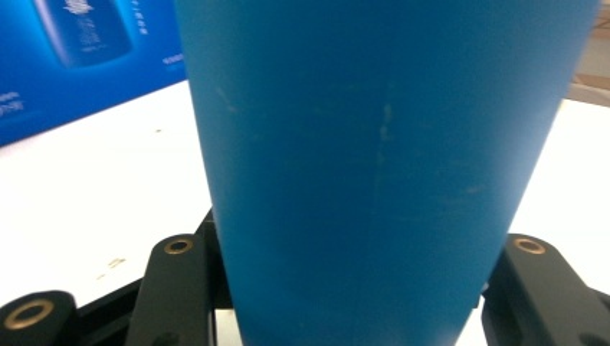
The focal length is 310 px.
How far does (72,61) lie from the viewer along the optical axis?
11.06 inches

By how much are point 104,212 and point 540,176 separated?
0.297 meters

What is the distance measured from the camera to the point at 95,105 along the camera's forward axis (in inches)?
12.21

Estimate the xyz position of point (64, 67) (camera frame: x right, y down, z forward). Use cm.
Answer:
(-21.5, -9.4, 27.8)

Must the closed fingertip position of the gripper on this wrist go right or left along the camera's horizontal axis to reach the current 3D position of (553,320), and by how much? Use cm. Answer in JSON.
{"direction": "right", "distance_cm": 3.4}

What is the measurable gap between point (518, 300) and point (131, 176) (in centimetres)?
24.3

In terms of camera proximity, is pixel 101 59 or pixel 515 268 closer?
pixel 515 268

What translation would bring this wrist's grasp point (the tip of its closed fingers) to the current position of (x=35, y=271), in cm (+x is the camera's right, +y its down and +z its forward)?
(-15.4, 4.7, 5.5)

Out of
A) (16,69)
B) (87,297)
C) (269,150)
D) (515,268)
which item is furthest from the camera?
(16,69)

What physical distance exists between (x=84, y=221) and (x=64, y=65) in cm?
16.8

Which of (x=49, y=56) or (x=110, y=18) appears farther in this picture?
(x=110, y=18)

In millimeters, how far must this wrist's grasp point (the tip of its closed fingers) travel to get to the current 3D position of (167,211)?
134

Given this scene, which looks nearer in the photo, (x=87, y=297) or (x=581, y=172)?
(x=87, y=297)

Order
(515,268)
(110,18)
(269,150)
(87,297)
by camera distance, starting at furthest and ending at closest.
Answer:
1. (110,18)
2. (87,297)
3. (515,268)
4. (269,150)

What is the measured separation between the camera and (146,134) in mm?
279

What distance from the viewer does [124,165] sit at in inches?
9.58

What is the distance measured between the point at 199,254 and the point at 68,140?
10.90 inches

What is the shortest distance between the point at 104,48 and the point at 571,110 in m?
0.446

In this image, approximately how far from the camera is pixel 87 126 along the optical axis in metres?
0.295

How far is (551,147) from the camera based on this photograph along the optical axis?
9.61 inches

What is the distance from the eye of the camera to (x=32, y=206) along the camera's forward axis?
0.683 ft

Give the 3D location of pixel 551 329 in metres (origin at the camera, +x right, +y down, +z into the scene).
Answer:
(0.041, 0.026, 0.051)

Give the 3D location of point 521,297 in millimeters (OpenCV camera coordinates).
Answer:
(42, 24, 61)

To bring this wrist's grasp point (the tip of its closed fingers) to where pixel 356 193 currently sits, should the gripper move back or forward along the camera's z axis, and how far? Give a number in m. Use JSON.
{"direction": "back", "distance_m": 0.068}

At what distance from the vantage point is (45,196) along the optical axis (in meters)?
0.216

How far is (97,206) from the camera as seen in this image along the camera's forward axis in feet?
0.678

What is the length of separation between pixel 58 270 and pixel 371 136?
0.654 feet
